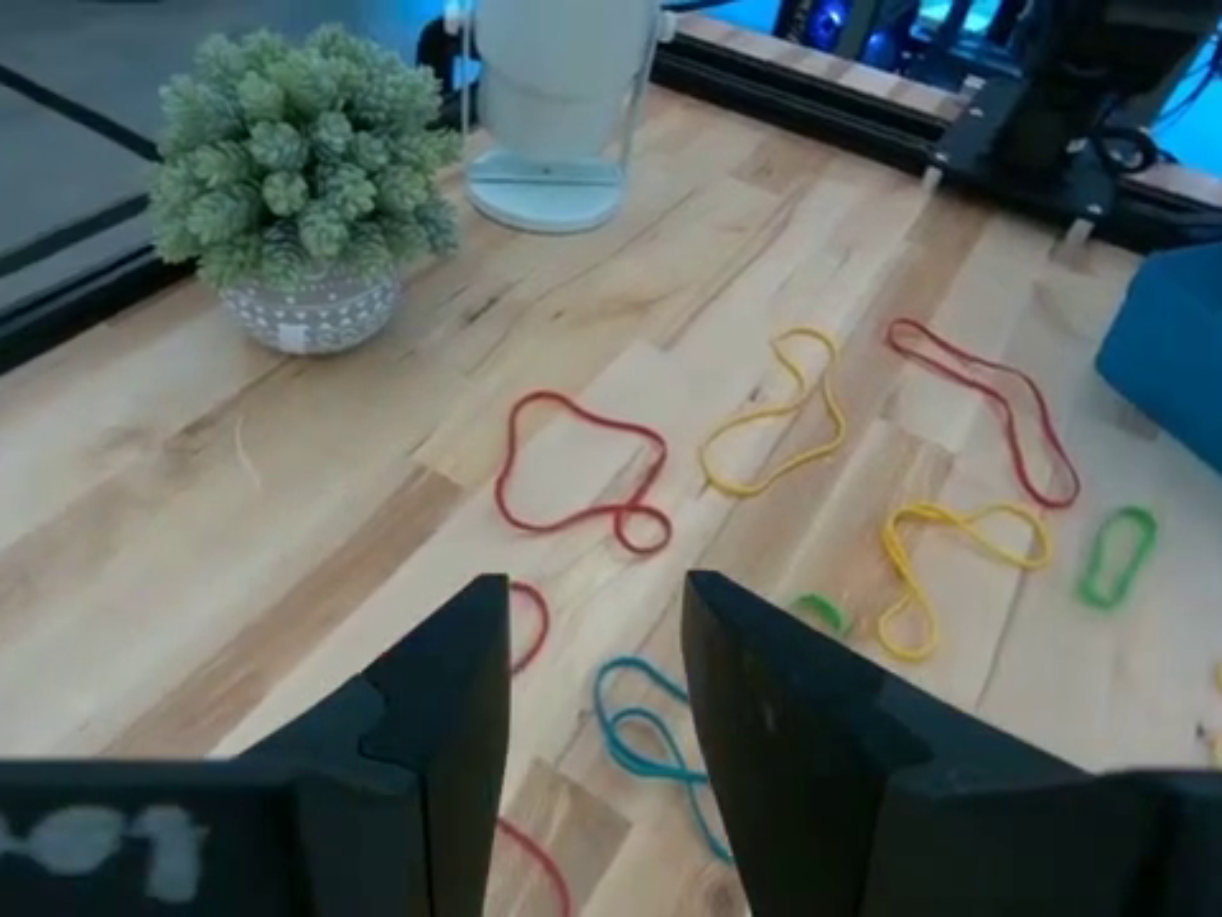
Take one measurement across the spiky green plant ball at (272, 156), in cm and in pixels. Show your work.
True span ~ 12.9 cm
Edges: (164, 156), (456, 156)
Apparent span = 456 - 164 = 292 px
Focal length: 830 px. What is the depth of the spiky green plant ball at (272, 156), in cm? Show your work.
Depth = focal length * true span / apparent span = 830 * 12.9 / 292 = 36.7 cm
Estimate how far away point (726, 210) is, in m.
0.57
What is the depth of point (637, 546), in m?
0.36
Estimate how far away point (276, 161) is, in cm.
33.6
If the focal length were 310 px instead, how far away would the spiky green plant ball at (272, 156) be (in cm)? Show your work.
Depth = focal length * true span / apparent span = 310 * 12.9 / 292 = 13.7 cm
